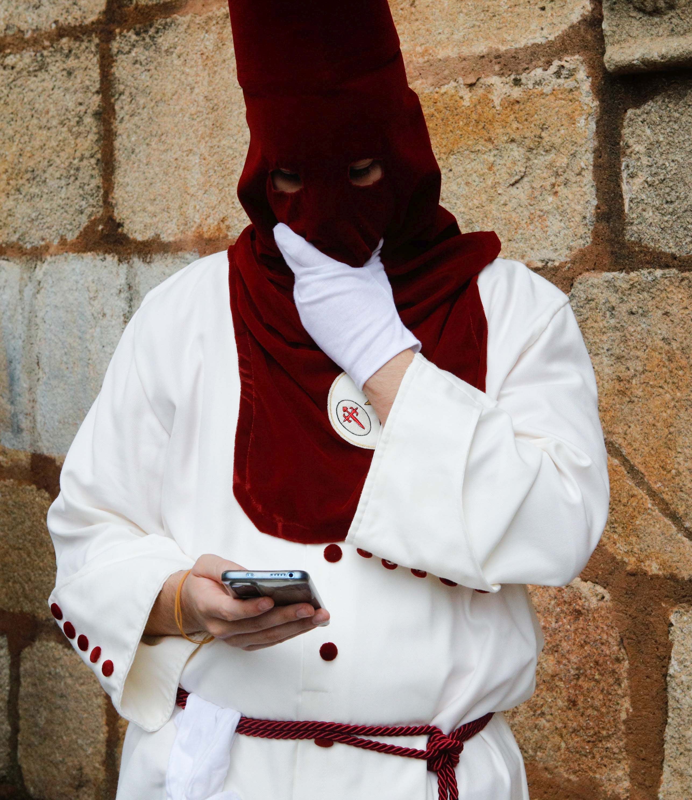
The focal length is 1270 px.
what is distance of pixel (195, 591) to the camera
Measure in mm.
About 1131mm from the camera.
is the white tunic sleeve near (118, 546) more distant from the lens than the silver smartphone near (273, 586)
yes
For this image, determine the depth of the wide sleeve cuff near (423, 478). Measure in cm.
Approximately 112.8cm.
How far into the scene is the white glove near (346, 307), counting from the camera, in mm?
Somewhere near 1192mm.
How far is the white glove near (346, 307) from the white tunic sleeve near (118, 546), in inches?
About 12.7in.
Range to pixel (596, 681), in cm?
I'd say 160.4cm.
